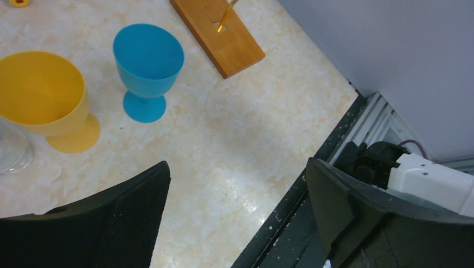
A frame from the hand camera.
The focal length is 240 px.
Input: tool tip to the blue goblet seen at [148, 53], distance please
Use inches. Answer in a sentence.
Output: The gap from the gripper tips to the blue goblet seen at [148, 53] is around 11.2 in.
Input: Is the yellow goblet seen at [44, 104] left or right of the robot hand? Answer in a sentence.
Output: For alignment with the yellow goblet seen at [44, 104], the direction of travel is left.
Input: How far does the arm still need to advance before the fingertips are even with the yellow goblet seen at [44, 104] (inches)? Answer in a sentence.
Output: Depth-wise, along the approach, the yellow goblet seen at [44, 104] lies in front of the fingers by 5.7 in.
